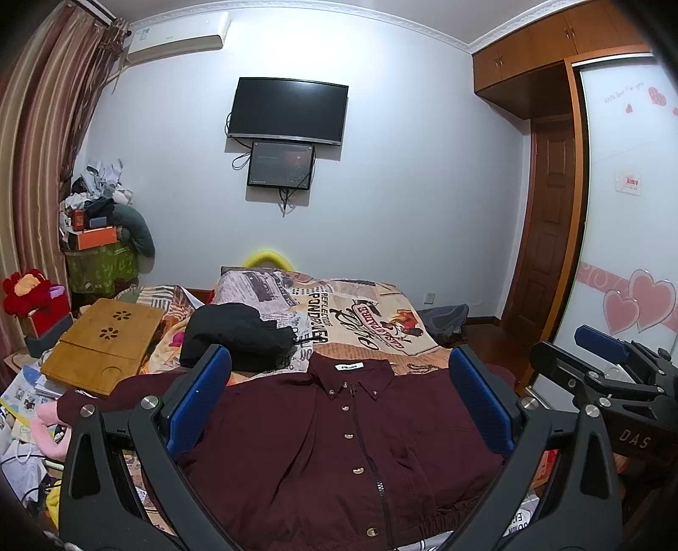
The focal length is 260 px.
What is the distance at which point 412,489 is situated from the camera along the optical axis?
0.208 m

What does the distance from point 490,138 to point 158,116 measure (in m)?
2.589

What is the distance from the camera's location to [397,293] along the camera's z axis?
1102 mm

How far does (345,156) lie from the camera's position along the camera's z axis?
5.208ft

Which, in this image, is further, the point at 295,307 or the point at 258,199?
the point at 258,199

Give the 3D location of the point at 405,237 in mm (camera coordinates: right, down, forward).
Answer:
(480, -254, 1831)

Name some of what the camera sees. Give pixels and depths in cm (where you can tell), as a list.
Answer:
- black garment (237, 335): 51.2 cm
- patterned bedspread (365, 314): 92.6 cm
- dark maroon button-front jacket (331, 441): 32.1 cm
- wooden lap tray (106, 339)

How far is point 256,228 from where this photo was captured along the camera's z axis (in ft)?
5.331

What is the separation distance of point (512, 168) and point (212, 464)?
2630mm

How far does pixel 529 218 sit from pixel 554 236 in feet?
1.096

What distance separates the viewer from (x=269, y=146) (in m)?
1.416

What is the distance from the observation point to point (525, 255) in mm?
1871

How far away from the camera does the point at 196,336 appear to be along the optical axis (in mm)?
491

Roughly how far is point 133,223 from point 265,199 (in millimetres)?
909

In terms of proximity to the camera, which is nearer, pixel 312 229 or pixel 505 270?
pixel 312 229

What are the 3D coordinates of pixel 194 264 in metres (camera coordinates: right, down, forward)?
(-1.002, -0.061, 1.608)

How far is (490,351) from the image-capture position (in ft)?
5.591
